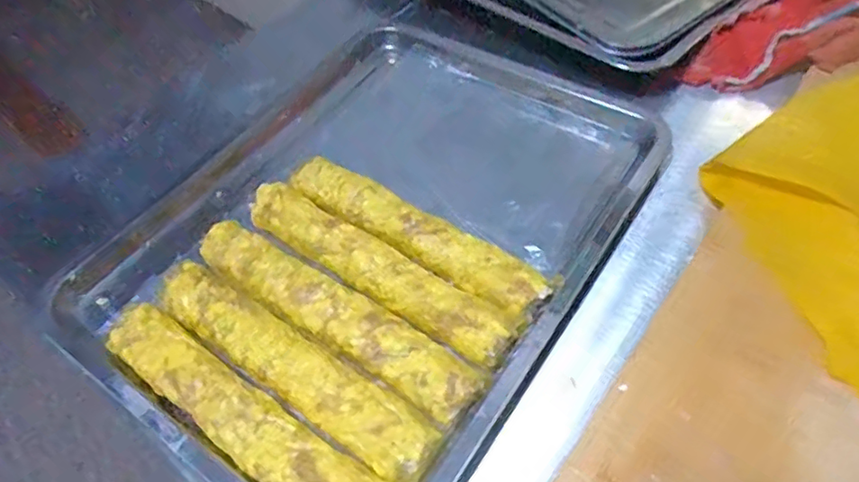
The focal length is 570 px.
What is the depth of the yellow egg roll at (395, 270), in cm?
41.6
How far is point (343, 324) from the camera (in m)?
0.379
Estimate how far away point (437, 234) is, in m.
0.414
